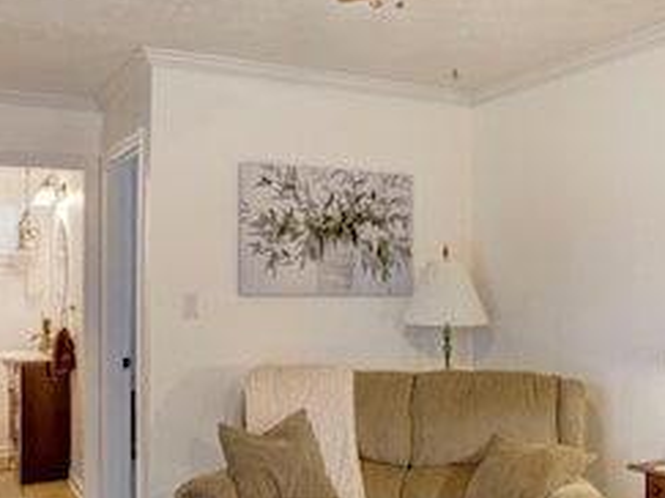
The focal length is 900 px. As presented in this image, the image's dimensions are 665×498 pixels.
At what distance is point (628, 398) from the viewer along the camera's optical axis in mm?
3474

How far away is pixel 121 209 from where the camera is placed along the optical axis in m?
4.86

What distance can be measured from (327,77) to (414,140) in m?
0.54

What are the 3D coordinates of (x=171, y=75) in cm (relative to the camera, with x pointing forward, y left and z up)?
(399, 65, 71)

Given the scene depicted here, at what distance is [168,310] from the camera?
3.95m

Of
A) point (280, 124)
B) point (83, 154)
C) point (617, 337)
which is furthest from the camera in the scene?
point (83, 154)

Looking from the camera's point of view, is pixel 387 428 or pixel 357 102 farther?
pixel 357 102

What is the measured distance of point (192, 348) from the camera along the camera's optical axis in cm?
398

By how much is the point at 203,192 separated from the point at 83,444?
2.03 m

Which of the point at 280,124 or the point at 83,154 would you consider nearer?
the point at 280,124

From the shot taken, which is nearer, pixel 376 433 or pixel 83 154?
pixel 376 433

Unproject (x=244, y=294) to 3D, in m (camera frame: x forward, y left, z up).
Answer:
(4.10, 0.38, -0.21)

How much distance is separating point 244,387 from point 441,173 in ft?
4.88

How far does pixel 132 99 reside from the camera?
4341 mm

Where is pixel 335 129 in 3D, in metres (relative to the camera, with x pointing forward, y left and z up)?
(4.32, -0.03, 0.55)

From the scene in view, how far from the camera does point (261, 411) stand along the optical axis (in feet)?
11.9

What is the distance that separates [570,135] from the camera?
389 cm

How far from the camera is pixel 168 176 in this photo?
398 cm

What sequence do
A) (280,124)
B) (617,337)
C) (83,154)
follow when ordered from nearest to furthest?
(617,337) < (280,124) < (83,154)

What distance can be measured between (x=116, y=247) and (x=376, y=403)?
186cm

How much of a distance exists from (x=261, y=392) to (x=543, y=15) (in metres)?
1.81

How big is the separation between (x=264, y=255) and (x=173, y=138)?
0.63m

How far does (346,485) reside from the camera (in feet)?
11.2
